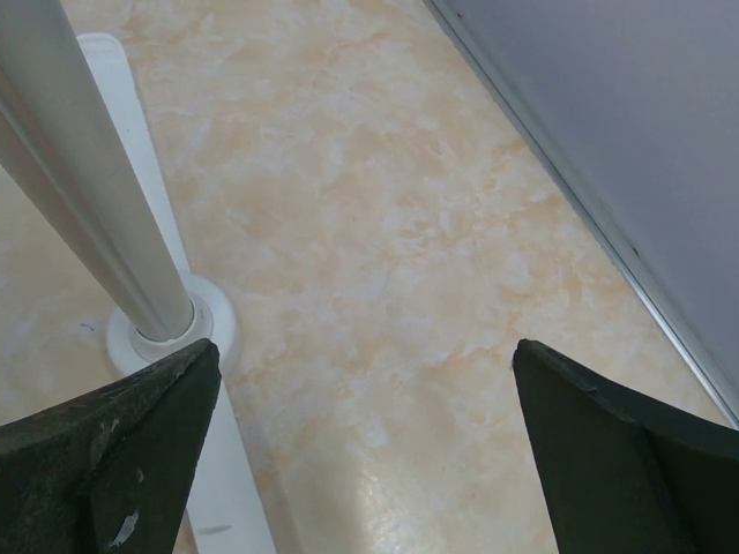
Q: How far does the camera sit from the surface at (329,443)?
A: 24.9 centimetres.
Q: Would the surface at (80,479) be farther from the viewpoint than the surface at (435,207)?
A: No.
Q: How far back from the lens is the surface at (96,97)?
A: 10.6 centimetres.
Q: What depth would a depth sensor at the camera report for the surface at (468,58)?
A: 39.9 centimetres.
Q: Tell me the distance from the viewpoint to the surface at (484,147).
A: 35.8 centimetres.
